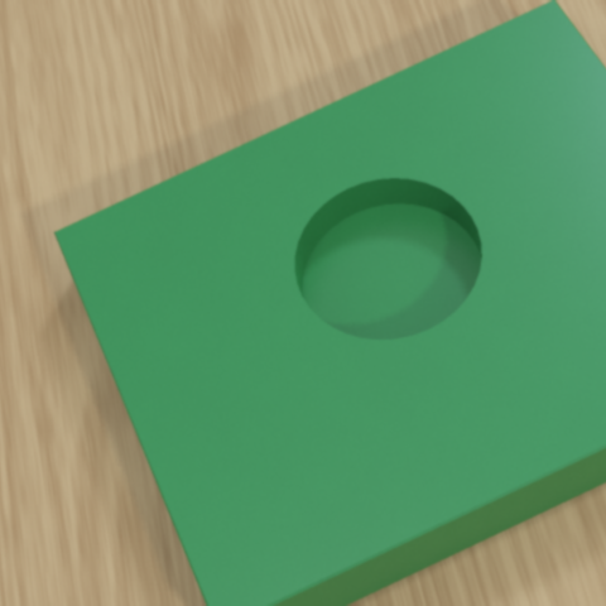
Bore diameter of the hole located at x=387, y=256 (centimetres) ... 4.4
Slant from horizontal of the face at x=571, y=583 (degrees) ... 0
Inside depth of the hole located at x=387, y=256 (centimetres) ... 1.1
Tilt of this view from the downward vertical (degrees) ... 30
